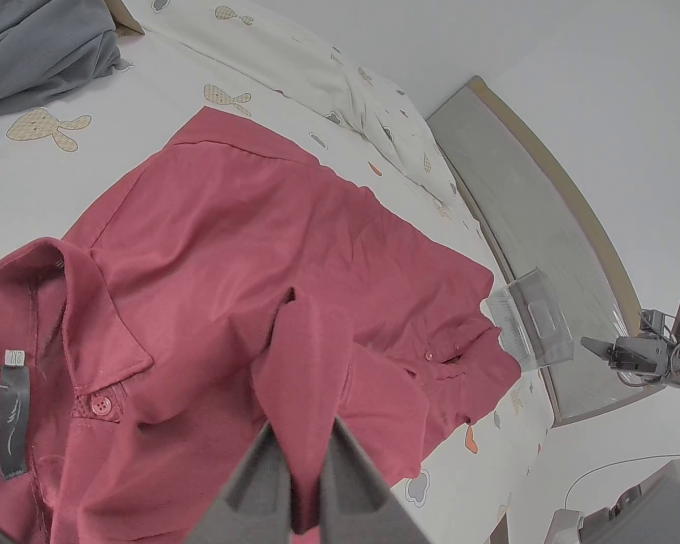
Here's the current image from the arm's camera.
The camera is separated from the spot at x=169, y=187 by 17 cm.
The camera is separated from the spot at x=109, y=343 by 11 cm.
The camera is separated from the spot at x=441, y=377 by 31 cm.
